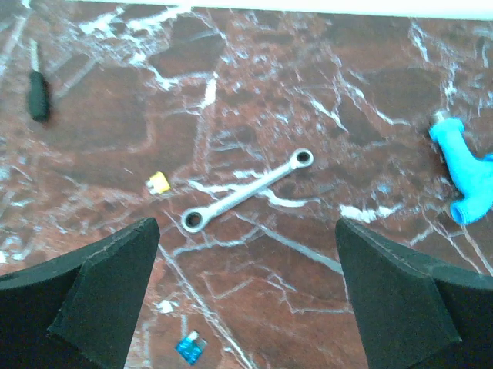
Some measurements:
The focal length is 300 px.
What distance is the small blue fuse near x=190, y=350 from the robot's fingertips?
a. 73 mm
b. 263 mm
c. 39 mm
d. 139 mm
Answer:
d
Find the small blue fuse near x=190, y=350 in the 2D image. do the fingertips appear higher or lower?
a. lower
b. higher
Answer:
b
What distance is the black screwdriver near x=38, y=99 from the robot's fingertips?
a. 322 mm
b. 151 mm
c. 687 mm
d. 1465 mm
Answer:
a
